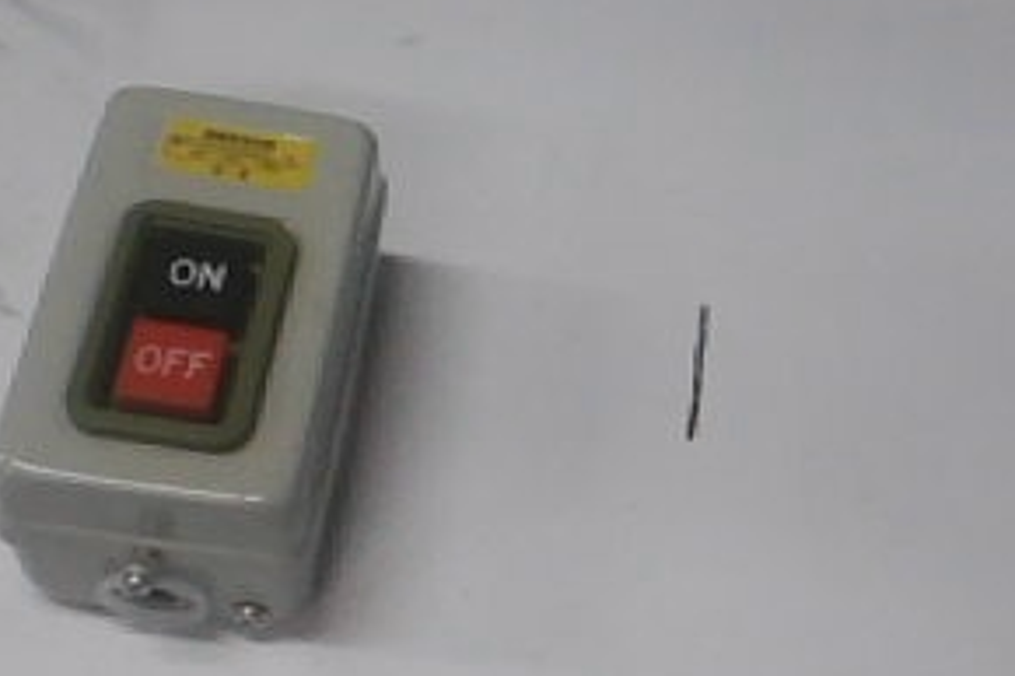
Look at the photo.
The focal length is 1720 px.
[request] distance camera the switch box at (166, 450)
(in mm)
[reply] 307
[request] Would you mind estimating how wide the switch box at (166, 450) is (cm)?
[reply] 6.0
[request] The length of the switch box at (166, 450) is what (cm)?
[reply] 10.6
